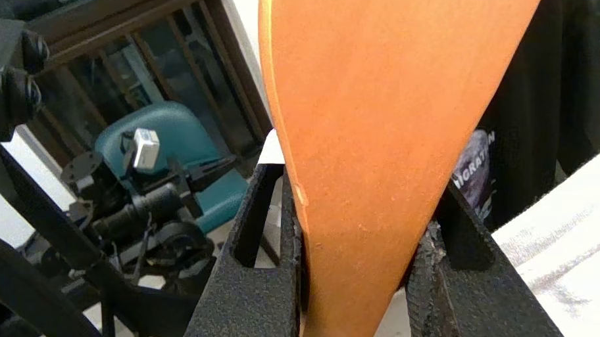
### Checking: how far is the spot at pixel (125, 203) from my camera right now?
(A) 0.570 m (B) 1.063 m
A

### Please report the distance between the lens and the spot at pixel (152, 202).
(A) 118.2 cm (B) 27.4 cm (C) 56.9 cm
C

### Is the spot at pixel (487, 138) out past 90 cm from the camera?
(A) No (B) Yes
A

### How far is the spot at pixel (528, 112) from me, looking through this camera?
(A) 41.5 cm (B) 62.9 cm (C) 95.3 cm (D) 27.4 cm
B

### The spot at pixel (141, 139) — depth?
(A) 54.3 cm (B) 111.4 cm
A

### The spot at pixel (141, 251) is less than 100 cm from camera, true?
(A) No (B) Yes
B

